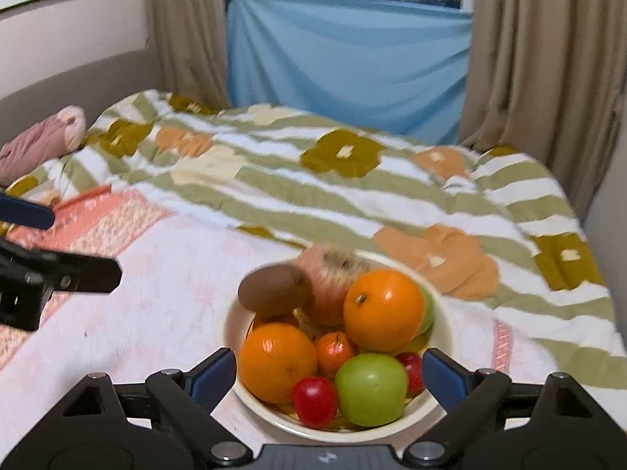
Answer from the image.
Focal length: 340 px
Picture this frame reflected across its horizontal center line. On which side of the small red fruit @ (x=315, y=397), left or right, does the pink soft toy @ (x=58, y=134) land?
left
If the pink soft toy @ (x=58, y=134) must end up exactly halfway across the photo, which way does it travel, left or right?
right
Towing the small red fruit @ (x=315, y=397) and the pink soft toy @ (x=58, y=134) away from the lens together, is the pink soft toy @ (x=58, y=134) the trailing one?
no
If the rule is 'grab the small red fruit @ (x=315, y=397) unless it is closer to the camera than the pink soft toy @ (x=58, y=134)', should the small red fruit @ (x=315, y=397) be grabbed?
no
